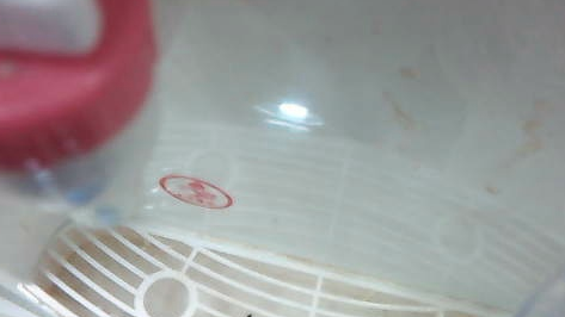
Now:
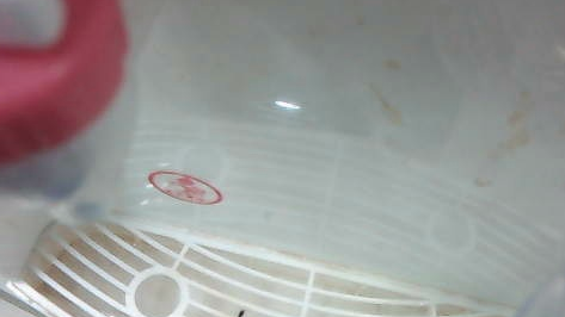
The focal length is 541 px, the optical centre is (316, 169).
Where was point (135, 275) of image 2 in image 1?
[144, 279]
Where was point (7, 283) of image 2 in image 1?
[18, 284]
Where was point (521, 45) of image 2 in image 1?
[533, 55]
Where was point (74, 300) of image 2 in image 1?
[83, 303]
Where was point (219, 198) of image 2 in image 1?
[229, 202]
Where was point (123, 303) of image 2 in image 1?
[132, 306]
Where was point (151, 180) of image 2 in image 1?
[162, 184]
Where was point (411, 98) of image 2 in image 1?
[423, 105]
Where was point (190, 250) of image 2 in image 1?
[199, 254]
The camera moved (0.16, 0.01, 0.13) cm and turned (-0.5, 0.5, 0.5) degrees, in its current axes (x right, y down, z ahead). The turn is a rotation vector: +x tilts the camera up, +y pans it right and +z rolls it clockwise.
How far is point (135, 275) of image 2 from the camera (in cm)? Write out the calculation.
Same point in image 1: (144, 279)
Lens distortion: small
Corrected for the turn = (144, 279) rotated by (0.5, -0.5, -0.5) degrees = (140, 276)
Disparity in x = 140 - 135 = 5 px, too small to triangulate
Depth by eye: about 22.2 cm
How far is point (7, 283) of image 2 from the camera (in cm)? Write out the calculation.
Same point in image 1: (18, 284)
Lens distortion: small
Corrected for the turn = (18, 284) rotated by (0.5, -0.5, -0.5) degrees = (13, 282)
Disparity in x = 13 - 7 = 6 px, too small to triangulate
Depth by eye: about 21.2 cm
